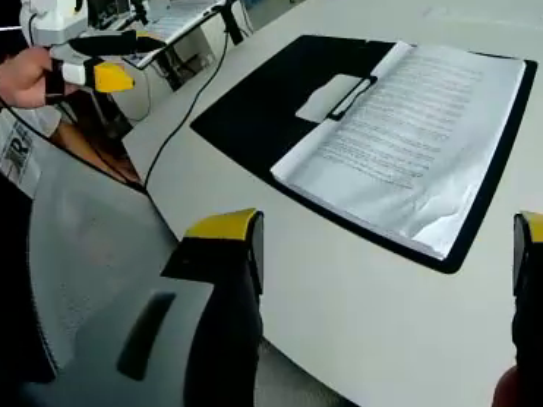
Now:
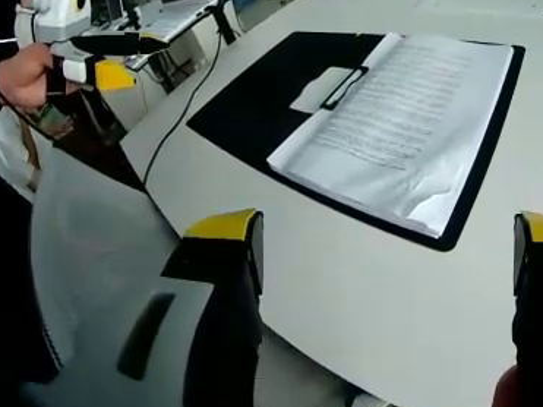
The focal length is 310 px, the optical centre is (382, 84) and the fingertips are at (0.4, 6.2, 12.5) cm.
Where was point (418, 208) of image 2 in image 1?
[424, 230]
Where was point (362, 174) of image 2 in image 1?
[368, 191]
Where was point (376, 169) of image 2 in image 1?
[383, 186]
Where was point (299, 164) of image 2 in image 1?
[303, 177]
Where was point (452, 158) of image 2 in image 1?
[461, 178]
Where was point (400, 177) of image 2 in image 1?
[406, 196]
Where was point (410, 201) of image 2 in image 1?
[416, 222]
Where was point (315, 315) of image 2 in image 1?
[316, 333]
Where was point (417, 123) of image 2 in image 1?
[426, 139]
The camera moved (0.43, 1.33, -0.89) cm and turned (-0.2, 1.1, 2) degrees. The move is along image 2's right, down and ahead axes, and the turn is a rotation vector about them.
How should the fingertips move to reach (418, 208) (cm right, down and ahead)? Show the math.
In image 1: (424, 230)
Lens distortion: too large to triangulate
Depth by eye ≈ 24.4 cm
Right of the camera ≈ 3.0 cm
Down from the camera ≈ 10.4 cm
Offset = (right, down, depth) − fingertips = (3.0, 10.4, 24.4) − (0.4, 6.2, 12.5) = (2.6, 4.2, 11.9) cm
Between the fingers? no
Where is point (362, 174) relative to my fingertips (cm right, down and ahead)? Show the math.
In image 1: (368, 191)
Lens distortion: too large to triangulate
Depth by eye ≈ 29.2 cm
Right of the camera ≈ -2.0 cm
Down from the camera ≈ 8.8 cm
Offset = (right, down, depth) − fingertips = (-2.0, 8.8, 29.2) − (0.4, 6.2, 12.5) = (-2.4, 2.6, 16.7) cm
Between the fingers? no
